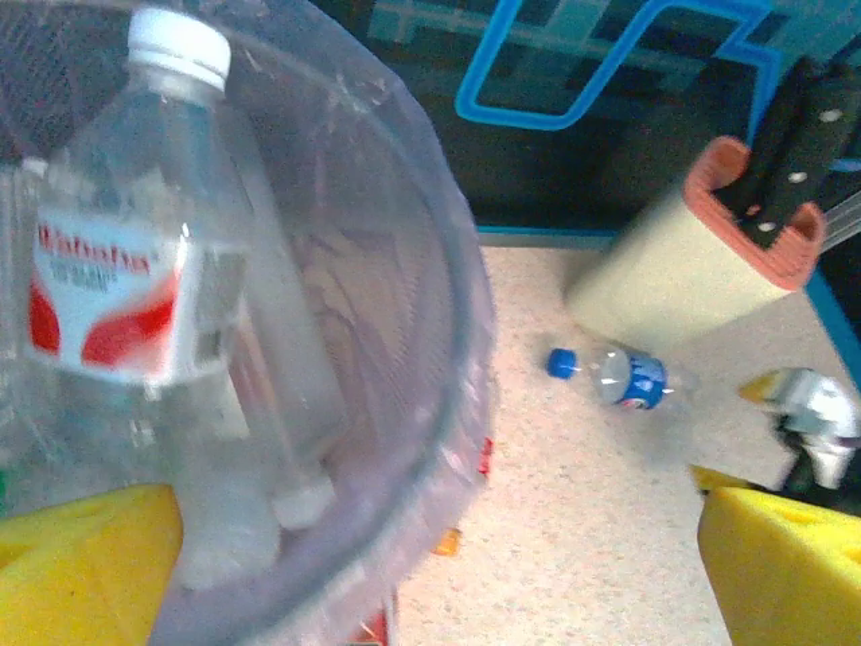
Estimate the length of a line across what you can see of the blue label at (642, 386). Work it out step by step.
True span ≈ 5.4 cm
Edge pixels: (637, 408), (651, 358)
Span in pixels = sqrt((651 - 637)^2 + (408 - 358)^2) = 52 px
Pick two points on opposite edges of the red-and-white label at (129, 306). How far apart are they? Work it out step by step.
True span ≈ 5.0 cm
Edge pixels: (116, 379), (144, 230)
Span in pixels = sqrt((144 - 116)^2 + (379 - 230)^2) = 152 px
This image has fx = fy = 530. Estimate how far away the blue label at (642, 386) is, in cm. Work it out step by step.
Depth = focal length * true span / span in pixels = 530 * 5.4 / 52 = 55.0 cm
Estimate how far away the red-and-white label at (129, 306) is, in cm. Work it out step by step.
Depth = focal length * true span / span in pixels = 530 * 5.0 / 152 = 17.4 cm
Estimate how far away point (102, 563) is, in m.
0.074
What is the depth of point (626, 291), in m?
0.517
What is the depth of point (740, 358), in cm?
66.4
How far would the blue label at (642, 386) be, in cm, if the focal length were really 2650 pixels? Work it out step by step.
Depth = focal length * true span / span in pixels = 2650 * 5.4 / 52 = 275.2 cm
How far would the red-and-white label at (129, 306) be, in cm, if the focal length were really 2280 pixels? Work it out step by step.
Depth = focal length * true span / span in pixels = 2280 * 5.0 / 152 = 75.0 cm
